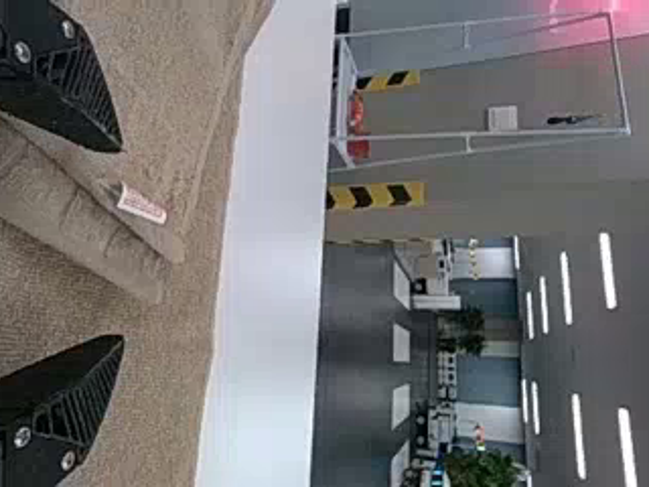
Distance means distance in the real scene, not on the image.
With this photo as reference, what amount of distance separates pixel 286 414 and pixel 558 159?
6.419ft

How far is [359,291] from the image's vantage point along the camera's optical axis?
4607 millimetres

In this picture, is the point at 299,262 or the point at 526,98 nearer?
the point at 299,262

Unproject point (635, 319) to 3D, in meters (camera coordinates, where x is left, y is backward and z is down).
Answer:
(-3.329, -4.990, 0.818)

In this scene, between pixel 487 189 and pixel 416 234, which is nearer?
pixel 487 189

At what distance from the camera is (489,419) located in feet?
40.154

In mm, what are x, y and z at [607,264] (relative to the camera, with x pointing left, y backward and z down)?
(-3520, -5780, 266)

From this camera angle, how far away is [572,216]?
231.6 cm

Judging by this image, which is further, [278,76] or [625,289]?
[625,289]

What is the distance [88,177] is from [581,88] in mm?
2324

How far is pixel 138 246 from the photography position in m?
0.220

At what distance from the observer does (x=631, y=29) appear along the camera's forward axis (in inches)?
81.47

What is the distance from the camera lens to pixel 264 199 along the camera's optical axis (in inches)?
15.96

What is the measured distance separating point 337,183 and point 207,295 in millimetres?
2014

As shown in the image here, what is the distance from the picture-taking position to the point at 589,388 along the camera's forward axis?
678.6cm

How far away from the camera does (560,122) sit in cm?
199.3

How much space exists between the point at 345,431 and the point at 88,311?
13.381 ft
